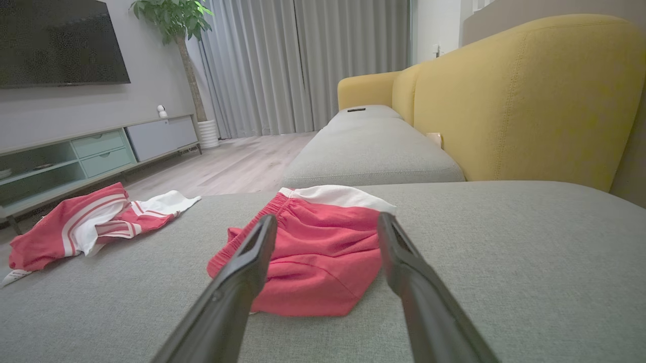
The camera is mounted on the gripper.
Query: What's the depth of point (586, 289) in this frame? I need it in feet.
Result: ~0.7 ft
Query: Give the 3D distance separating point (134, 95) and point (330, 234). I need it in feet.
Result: ~11.2 ft
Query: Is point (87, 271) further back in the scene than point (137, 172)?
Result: nope
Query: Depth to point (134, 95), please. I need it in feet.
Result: ~8.7 ft
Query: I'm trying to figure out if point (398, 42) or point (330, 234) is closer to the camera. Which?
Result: point (330, 234)
